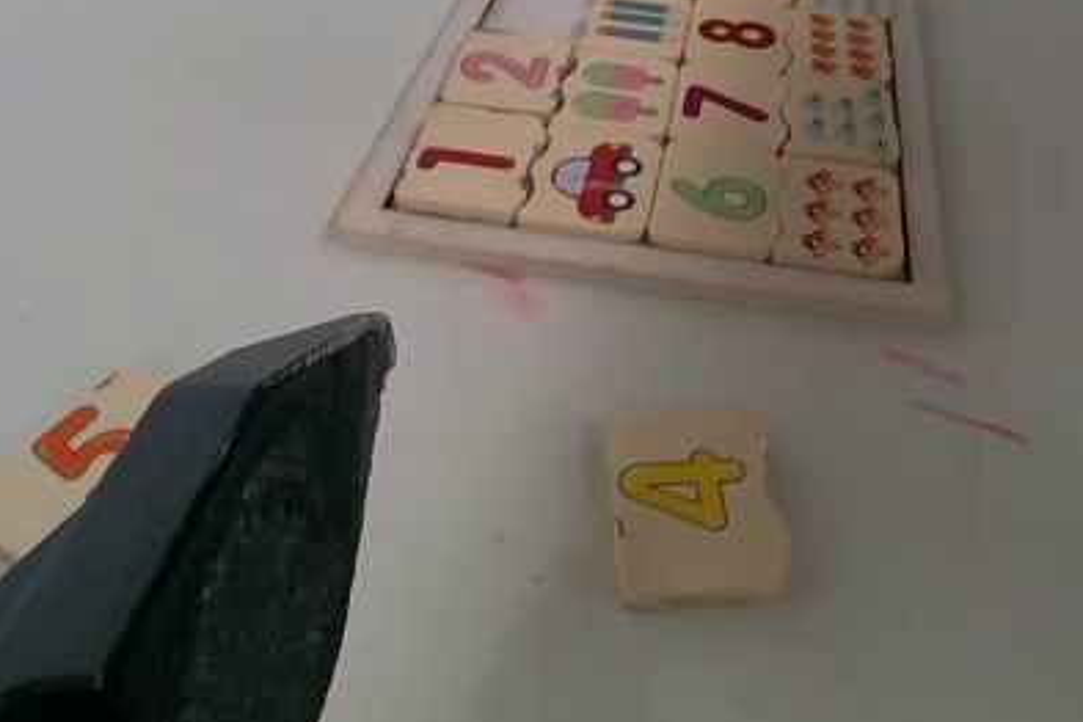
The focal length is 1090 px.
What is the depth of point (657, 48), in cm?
29.5
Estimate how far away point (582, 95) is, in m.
0.28
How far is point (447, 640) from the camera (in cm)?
16.6
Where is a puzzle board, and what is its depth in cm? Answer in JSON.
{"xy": [635, 263], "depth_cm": 23.1}
